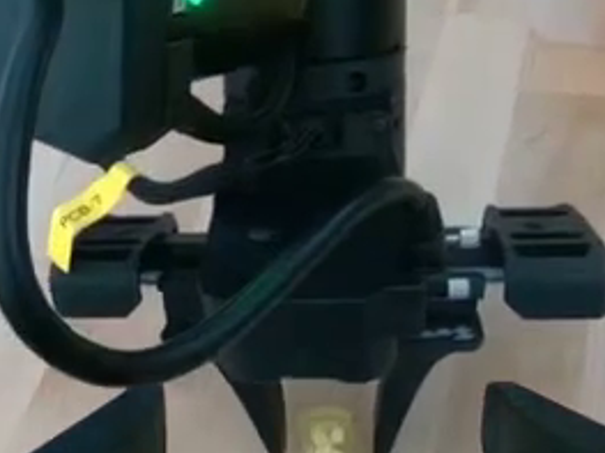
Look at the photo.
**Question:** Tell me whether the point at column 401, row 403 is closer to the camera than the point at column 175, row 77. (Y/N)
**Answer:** N

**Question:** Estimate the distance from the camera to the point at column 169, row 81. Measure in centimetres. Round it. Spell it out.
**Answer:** fifteen centimetres

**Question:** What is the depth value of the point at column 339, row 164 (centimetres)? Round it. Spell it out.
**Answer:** twenty-one centimetres

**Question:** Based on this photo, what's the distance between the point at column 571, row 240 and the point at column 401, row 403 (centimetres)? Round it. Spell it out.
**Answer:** eight centimetres

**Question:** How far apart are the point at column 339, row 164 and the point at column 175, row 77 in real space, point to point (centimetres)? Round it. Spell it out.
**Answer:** seven centimetres

